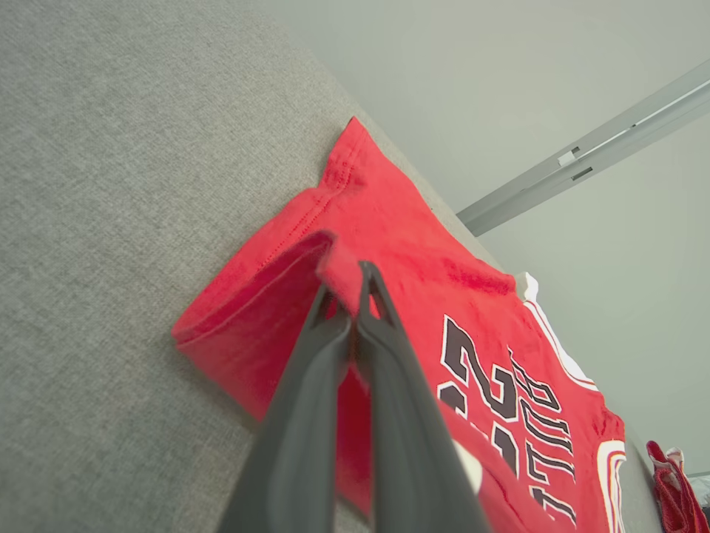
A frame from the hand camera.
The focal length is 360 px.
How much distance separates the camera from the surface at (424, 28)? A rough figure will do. 22 in.
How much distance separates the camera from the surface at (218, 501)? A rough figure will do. 5 in.
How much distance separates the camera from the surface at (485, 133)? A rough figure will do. 25 in.
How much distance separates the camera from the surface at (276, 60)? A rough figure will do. 11 in.
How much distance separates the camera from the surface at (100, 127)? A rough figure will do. 6 in.
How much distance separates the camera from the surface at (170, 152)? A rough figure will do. 6 in.
